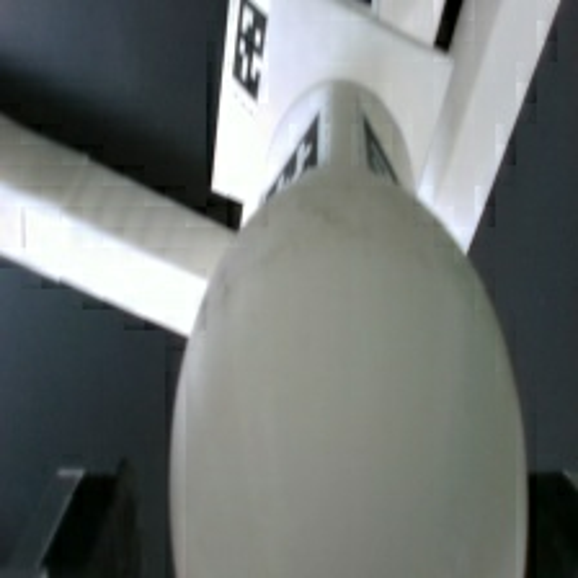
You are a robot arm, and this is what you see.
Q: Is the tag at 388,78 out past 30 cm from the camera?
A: No
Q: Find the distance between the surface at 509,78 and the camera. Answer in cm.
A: 15.6 cm or so.
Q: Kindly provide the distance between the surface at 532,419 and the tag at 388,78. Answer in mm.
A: That's roughly 182 mm.
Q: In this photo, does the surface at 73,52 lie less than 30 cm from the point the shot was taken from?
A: Yes
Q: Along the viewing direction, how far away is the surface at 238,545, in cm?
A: 6.3 cm or so.
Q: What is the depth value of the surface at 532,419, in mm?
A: I'd estimate 251 mm.
